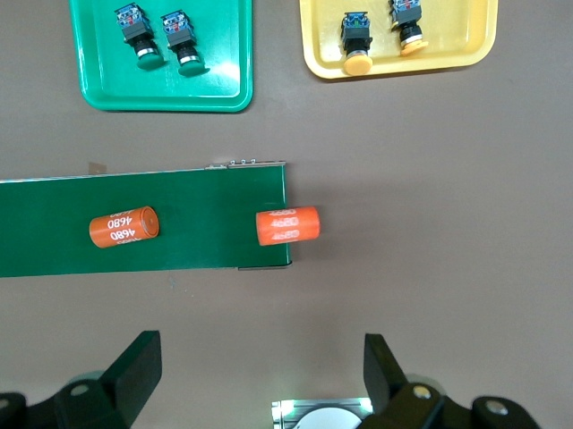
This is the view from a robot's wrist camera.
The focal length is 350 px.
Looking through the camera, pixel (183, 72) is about 0.510 m away.
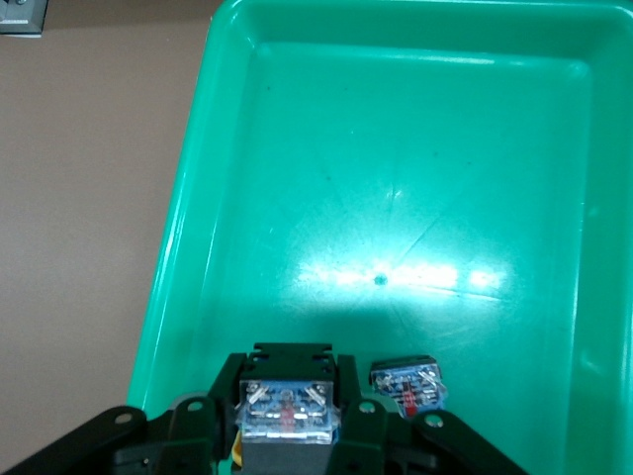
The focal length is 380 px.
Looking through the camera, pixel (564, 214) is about 0.214 m away.
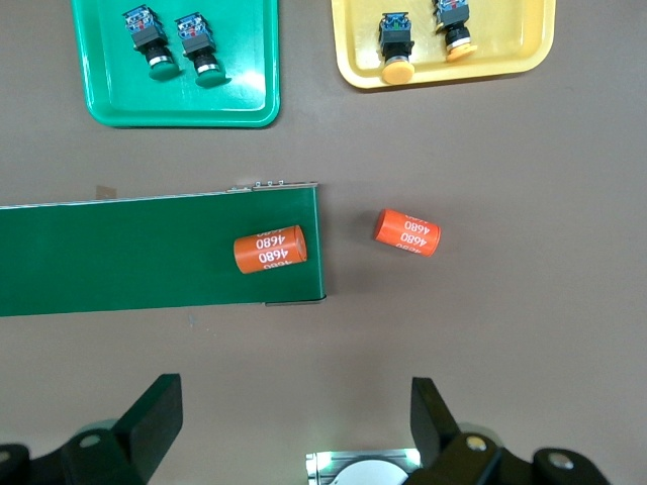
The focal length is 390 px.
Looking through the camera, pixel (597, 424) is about 0.647 m away.
